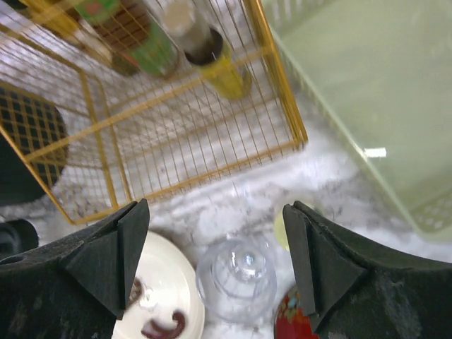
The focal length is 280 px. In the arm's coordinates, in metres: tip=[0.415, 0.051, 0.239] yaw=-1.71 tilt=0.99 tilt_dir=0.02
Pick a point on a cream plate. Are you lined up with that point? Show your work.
Cream plate: at (165, 272)
Spot straight below the gripper: (266, 202)
Gap right in the picture ~ -0.142 m
Gap up in the picture ~ -0.096 m
Picture right, in the arm's axes = (cos(yaw), sin(yaw)) = (cos(-1.71), sin(-1.71)) = (-0.139, -0.990)
Picture up, in the arm's axes = (-sin(yaw), cos(yaw)) = (0.990, -0.139)
Move = gap right * picture right + gap up * picture up = -0.142 * (-0.139, -0.990) + (-0.096) * (0.990, -0.139) = (-0.075, 0.154) m
New position = tip + move = (0.415, 0.051) + (-0.075, 0.154) = (0.340, 0.205) m
Distance to move = sqrt((-0.075)**2 + 0.154**2) = 0.171 m
Lined up (within 0.02 m)? 0.171 >= 0.02, so no
